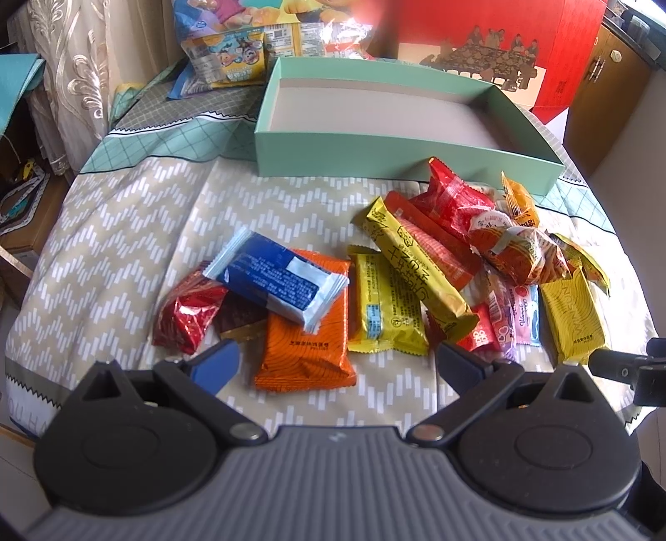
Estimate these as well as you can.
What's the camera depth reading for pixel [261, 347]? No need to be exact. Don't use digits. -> nine inches
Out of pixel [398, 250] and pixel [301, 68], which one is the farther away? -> pixel [301, 68]
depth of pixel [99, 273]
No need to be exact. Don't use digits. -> ten inches
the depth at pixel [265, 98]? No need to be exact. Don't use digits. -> thirteen inches
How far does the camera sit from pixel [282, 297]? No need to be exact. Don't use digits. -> eight inches
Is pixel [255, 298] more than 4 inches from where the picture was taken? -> yep
